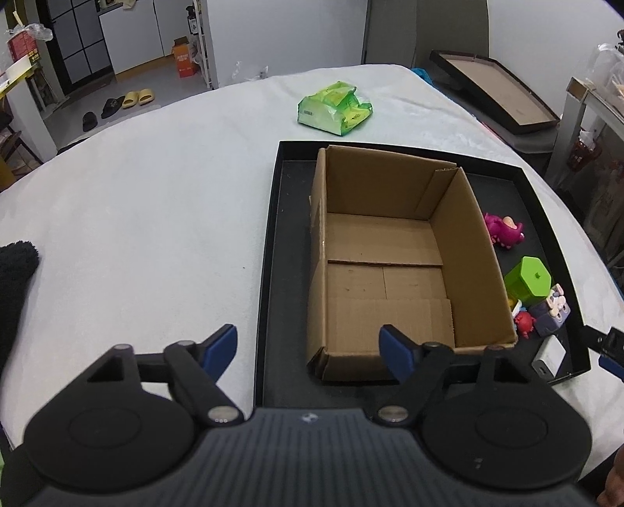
**Question:** depth of point (501,242)
Answer in cm. Leave out the unit.
**Answer:** 31.0

**Question:** Which one is more in the foreground, point (336,51) or point (148,298)?
**Answer:** point (148,298)

**Question:** Give the 3D distance separating point (501,242) and point (148,298). Answer in cm. Leave out the unit.
**Answer:** 42.5

**Question:** Distance, point (353,350) to point (257,123) in cm? Leave out the unit.
**Answer:** 40.4

**Question:** Which is farther from the spot the photo was taken from, point (167,194) or point (171,80)?
**Answer:** point (171,80)

